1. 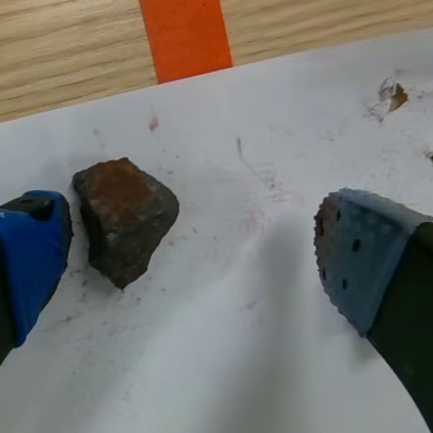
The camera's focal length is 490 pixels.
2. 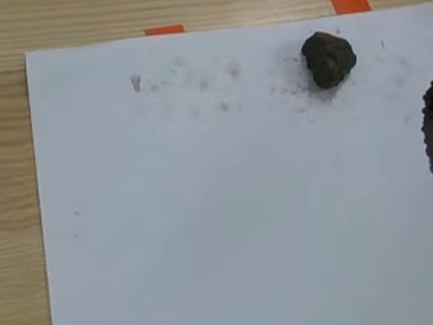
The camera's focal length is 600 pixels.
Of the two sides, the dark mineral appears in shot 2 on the right.
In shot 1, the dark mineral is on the left.
